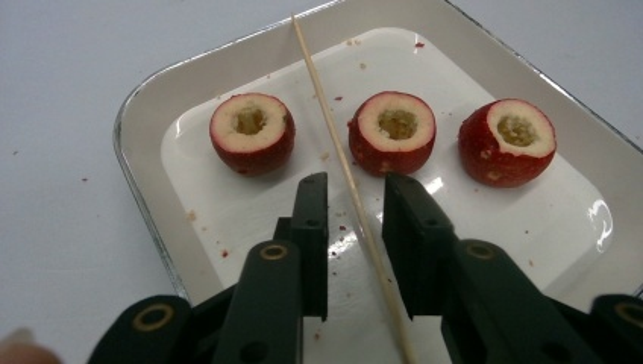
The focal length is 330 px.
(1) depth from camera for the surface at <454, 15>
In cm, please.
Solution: Roughly 15 cm from the viewpoint.
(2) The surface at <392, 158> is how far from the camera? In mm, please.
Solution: It's about 110 mm away.
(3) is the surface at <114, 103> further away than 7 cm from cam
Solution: Yes
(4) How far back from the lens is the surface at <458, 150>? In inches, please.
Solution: 5 in or so.
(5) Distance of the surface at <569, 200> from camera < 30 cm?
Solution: Yes
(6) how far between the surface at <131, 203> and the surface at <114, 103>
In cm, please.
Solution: It's about 5 cm.
